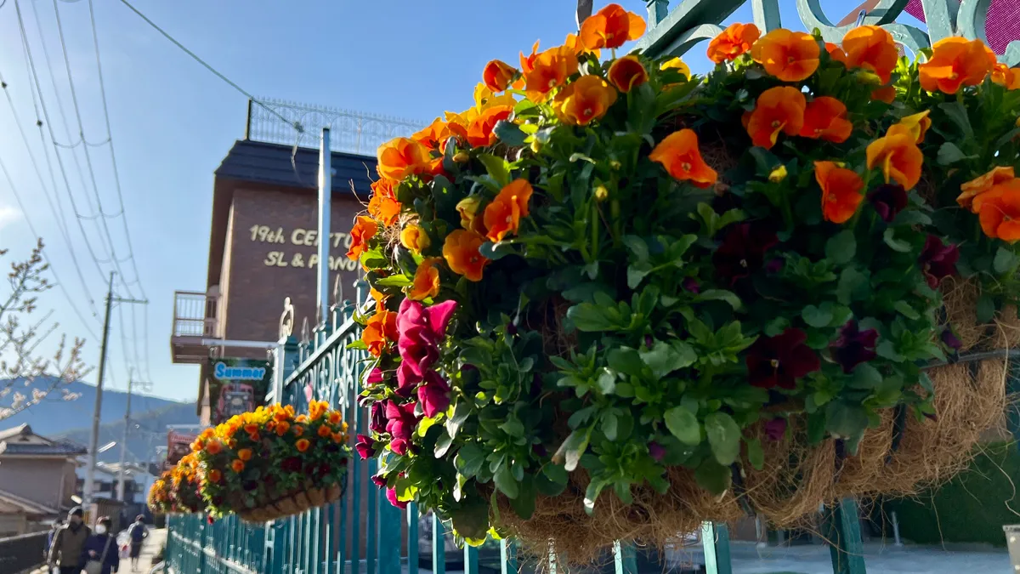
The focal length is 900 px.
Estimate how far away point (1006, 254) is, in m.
1.606
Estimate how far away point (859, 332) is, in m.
1.549
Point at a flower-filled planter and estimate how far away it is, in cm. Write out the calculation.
Position in the image: (274, 463)
Endpoints: (202, 477), (347, 446)
Size in pixels = sqrt((347 - 202)^2 + (477 - 446)^2) = 148 px
Actual size ≈ 60.0 cm
Depth = focal length * actual size / size in pixels = 900 * 60.0 / 148 = 364.9 cm
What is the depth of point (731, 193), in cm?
164.5
